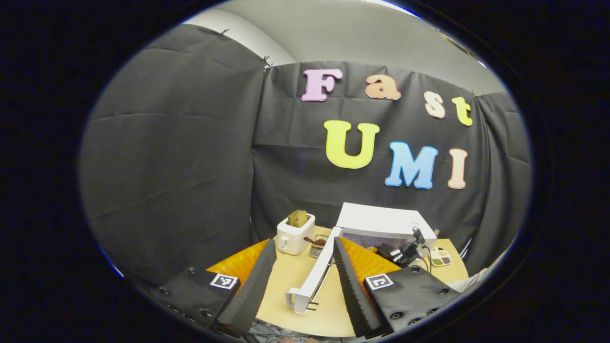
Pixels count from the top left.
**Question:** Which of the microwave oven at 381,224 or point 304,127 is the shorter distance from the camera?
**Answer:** microwave oven at 381,224

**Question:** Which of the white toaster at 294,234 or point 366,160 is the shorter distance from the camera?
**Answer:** white toaster at 294,234

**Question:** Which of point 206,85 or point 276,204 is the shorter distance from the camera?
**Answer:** point 206,85

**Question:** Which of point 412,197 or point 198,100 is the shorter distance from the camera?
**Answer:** point 198,100

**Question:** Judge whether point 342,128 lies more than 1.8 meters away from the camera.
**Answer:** no

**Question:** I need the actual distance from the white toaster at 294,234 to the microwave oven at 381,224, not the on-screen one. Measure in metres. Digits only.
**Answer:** 0.374

